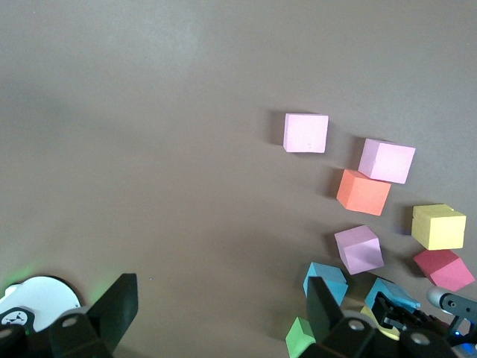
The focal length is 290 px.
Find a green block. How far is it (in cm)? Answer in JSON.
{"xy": [300, 337], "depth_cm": 58.2}
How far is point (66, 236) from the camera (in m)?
0.605
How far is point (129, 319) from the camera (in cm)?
14.0
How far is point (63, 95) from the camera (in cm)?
52.7
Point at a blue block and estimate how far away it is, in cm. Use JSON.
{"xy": [391, 287], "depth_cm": 53.8}
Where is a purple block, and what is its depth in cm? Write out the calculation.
Pixel: (386, 160)
Edges: (382, 180), (390, 143)
Size in the image = sqrt((390 - 382)**2 + (180 - 143)**2) = 38 px
Real size ~ 6.3 cm
Distance = focal length * real size / size in the image = 290 * 6.3 / 38 = 48.1 cm
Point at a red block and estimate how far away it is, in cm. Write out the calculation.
Pixel: (446, 270)
Edges: (429, 279), (459, 258)
Size in the image = sqrt((459 - 429)**2 + (279 - 258)**2) = 37 px
Real size ~ 6.5 cm
Distance = focal length * real size / size in the image = 290 * 6.5 / 37 = 50.9 cm
